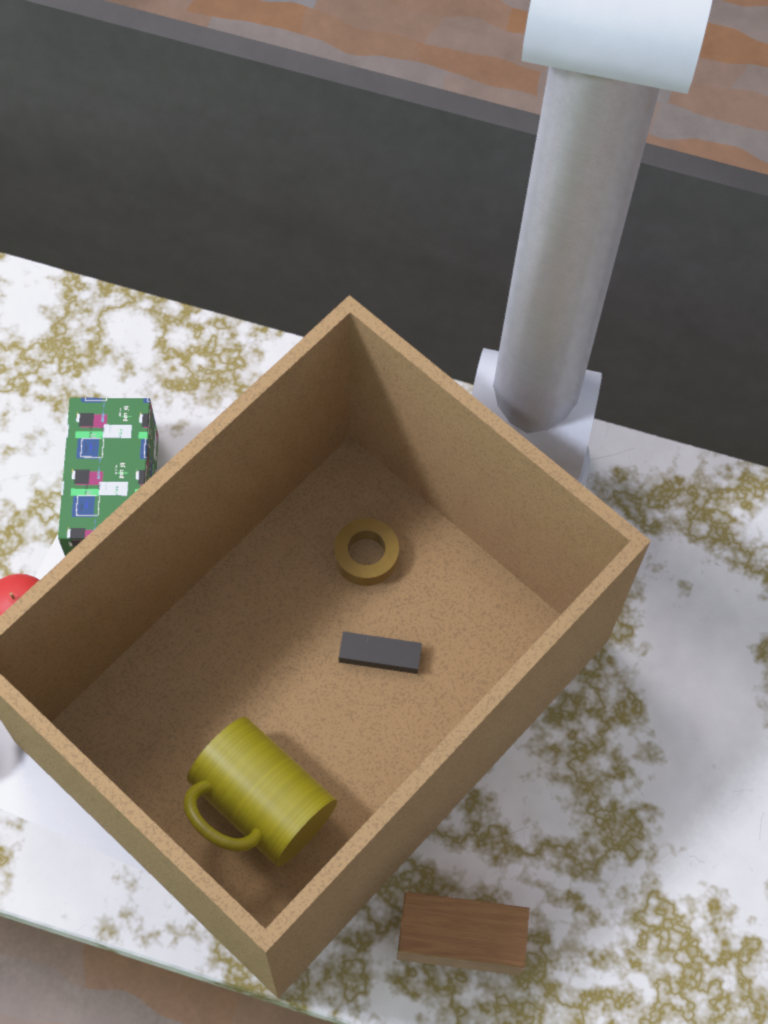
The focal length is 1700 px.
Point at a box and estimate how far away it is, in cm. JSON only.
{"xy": [104, 461], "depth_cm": 141.2}
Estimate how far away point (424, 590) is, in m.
1.45
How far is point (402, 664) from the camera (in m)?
1.41
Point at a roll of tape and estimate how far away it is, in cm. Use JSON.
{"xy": [371, 533], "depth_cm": 145.1}
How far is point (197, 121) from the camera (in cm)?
148.7
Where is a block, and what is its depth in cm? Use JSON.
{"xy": [380, 652], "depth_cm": 140.8}
